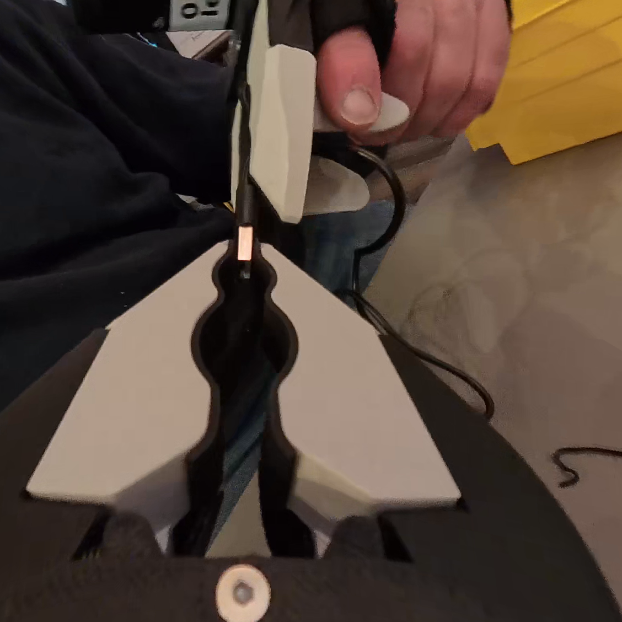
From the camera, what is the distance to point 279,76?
0.135 m

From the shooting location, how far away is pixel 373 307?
1.115 ft

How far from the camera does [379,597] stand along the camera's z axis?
5.3cm

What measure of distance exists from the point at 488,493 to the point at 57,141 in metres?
0.352

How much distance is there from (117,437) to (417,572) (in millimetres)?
46

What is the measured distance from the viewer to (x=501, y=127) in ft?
1.179

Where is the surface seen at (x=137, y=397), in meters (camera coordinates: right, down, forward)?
(-0.032, 0.015, 0.076)

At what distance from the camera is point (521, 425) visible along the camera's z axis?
0.705 feet

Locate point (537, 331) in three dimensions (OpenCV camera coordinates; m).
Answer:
(0.111, 0.009, 0.249)

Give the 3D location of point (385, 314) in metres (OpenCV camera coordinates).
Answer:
(0.048, 0.001, 0.327)

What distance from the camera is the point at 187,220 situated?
1.243 feet

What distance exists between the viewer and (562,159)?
0.355m

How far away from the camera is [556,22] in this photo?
295mm

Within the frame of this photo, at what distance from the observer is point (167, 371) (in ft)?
0.267
